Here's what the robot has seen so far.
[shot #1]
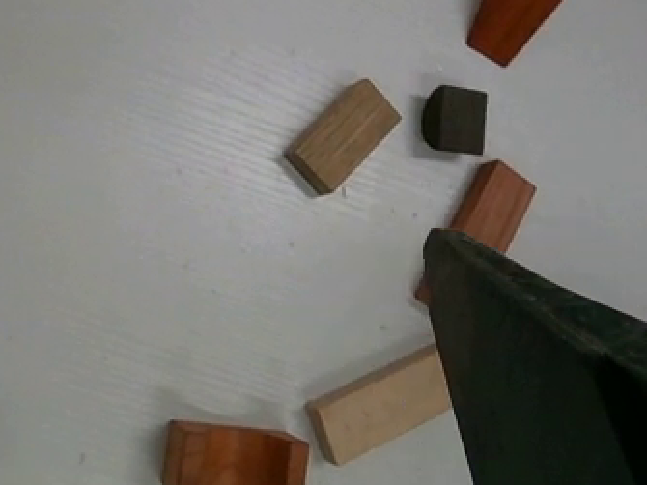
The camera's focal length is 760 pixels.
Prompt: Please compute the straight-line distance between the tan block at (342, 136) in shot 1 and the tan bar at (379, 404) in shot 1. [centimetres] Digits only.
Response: 13.5

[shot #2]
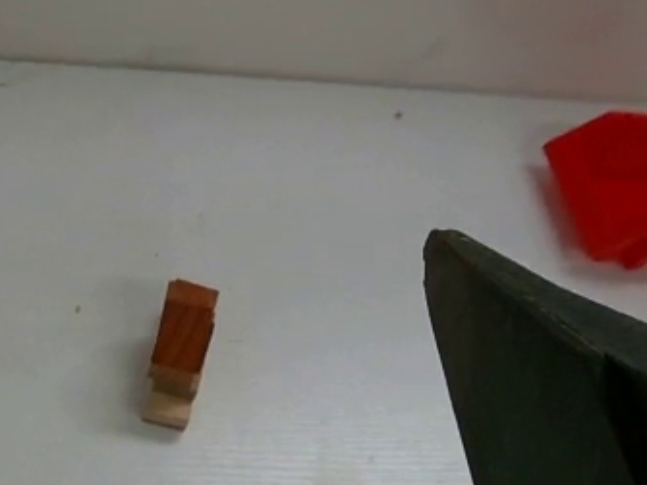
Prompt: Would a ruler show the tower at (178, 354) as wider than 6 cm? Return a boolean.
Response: False

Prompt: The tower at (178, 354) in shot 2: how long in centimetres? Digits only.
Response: 9.8

